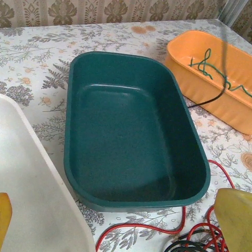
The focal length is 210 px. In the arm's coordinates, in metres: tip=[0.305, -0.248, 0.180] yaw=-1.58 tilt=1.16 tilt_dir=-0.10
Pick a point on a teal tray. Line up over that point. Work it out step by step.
Teal tray: pixel (70, 105)
Spot straight below the gripper: (89, 242)
Error right in the picture: about -0.032 m
Error up in the picture: about 0.146 m
Picture right, in the arm's axes = (cos(yaw), sin(yaw)) = (cos(-1.58), sin(-1.58)) = (-0.009, -1.000)
Picture up, in the arm's axes = (-sin(yaw), cos(yaw)) = (1.000, -0.009)
Move = error right * picture right + error up * picture up = -0.032 * (-0.009, -1.000) + 0.146 * (1.000, -0.009) = (0.146, 0.031) m
Target = tip + move = (0.305, -0.248) + (0.146, 0.031) = (0.451, -0.217) m
Length of the move = sqrt(0.146^2 + 0.031^2) = 0.149 m
Lined up to begin with (within 0.02 m)? 0.149 >= 0.02, so no
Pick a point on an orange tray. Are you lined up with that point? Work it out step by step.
Orange tray: pixel (232, 113)
Spot straight below the gripper: (89, 242)
Error right in the picture: about 0.238 m
Error up in the picture: about 0.205 m
Picture right, in the arm's axes = (cos(yaw), sin(yaw)) = (cos(-1.58), sin(-1.58)) = (-0.009, -1.000)
Picture up, in the arm's axes = (-sin(yaw), cos(yaw)) = (1.000, -0.009)
Move = error right * picture right + error up * picture up = 0.238 * (-0.009, -1.000) + 0.205 * (1.000, -0.009) = (0.203, -0.240) m
Target = tip + move = (0.305, -0.248) + (0.203, -0.240) = (0.508, -0.488) m
Length of the move = sqrt(0.203^2 + (-0.240)^2) = 0.314 m
Lined up (within 0.02 m)? 0.314 >= 0.02, so no
